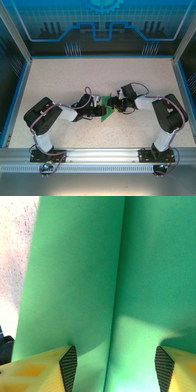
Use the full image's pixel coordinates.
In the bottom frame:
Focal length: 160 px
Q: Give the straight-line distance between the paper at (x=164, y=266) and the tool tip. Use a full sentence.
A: From the fingertips, the distance to the paper at (x=164, y=266) comes to 5.4 centimeters.
